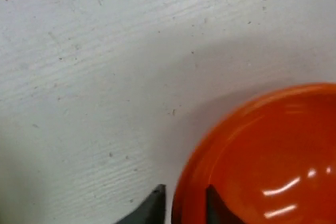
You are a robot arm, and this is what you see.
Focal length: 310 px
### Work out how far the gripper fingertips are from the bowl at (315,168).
2.7 inches

